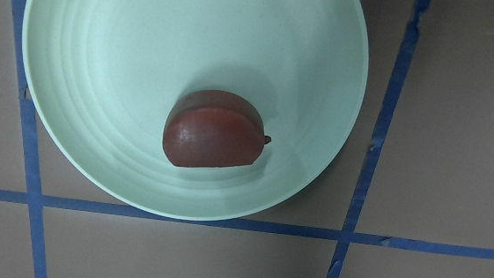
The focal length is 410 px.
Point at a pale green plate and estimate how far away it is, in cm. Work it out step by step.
Pixel: (129, 33)
Endpoints: (30, 86), (364, 86)
Span in pixels = 364 - 30 = 334 px
Actual span: about 19.6 cm
Distance from the camera = focal length * actual span / span in pixels = 410 * 19.6 / 334 = 24.1 cm
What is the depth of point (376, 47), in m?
0.259
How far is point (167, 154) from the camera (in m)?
0.245
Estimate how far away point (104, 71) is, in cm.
25.6
